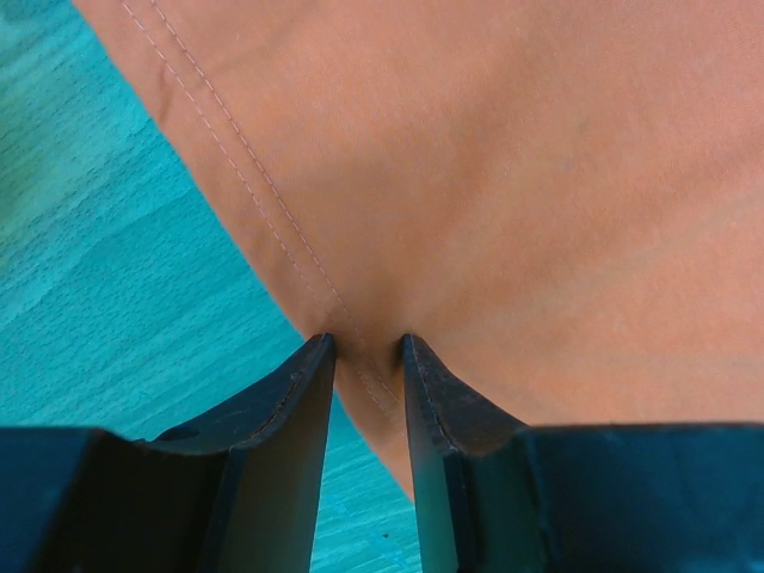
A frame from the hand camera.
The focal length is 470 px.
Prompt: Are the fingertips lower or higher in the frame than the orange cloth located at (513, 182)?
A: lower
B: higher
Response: A

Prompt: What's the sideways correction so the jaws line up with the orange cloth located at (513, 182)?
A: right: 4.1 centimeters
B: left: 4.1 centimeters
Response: A

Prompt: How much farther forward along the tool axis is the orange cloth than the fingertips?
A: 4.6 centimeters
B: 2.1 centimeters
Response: B

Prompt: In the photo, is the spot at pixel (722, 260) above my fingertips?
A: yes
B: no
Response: A

